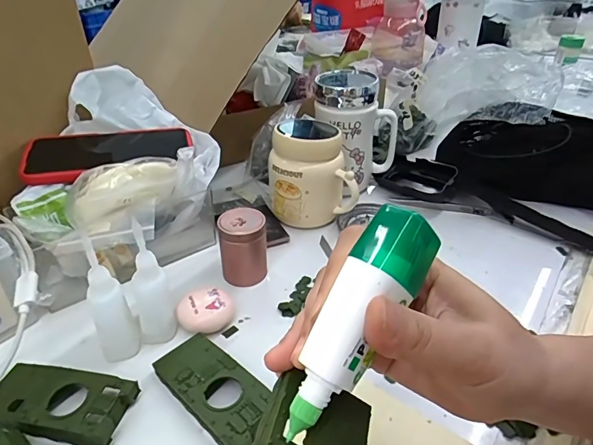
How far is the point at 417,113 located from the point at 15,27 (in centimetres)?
56.6

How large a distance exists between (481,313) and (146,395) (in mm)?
254

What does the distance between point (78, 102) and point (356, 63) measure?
1.386 feet

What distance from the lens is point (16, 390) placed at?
320 mm

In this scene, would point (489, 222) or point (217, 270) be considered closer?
point (217, 270)

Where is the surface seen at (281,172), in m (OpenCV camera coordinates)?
(-0.016, -0.054, 0.472)

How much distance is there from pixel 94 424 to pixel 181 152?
0.752 ft

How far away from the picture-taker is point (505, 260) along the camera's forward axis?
1.559 ft

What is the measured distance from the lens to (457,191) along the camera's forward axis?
542 mm

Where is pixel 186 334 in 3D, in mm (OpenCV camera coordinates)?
(-93, 95, 372)

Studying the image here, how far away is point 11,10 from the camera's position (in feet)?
1.370

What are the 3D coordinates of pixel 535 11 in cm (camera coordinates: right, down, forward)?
(94.3, -83.3, 171.4)

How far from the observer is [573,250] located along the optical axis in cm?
47.4

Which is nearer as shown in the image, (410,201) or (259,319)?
(259,319)

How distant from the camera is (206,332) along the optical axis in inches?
14.48

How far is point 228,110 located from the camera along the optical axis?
0.622 meters

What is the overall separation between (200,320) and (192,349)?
0.083ft

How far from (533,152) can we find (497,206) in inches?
2.89

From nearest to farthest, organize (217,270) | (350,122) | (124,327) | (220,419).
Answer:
(220,419), (124,327), (217,270), (350,122)

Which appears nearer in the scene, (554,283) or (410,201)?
(554,283)

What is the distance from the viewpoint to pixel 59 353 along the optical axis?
1.205ft

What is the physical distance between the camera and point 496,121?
1.651ft

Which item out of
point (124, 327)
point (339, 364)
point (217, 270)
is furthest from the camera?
point (217, 270)
